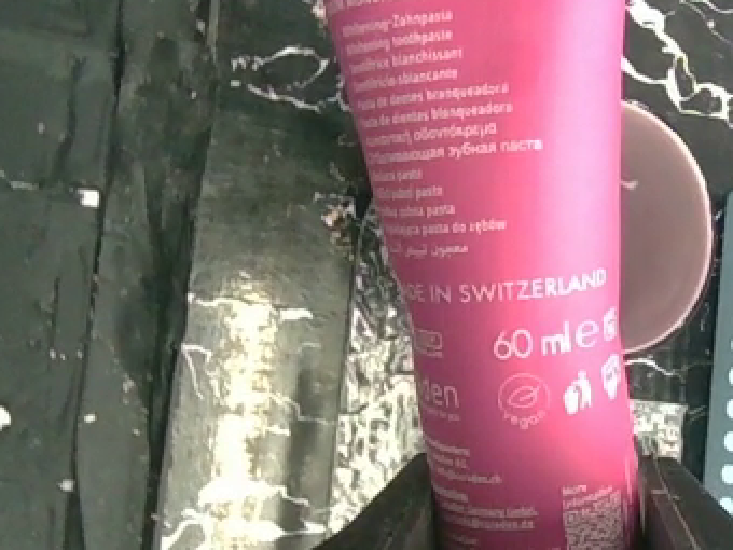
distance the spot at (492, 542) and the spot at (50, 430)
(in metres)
Roughly 0.249 metres.
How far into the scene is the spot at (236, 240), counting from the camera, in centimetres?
That's 35.3 centimetres.
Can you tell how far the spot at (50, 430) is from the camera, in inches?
13.1 inches.
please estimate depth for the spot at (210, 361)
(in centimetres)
About 34.7 centimetres.
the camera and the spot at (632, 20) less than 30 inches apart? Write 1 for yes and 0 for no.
1
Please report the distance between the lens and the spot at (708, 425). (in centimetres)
41.4 centimetres, roughly.
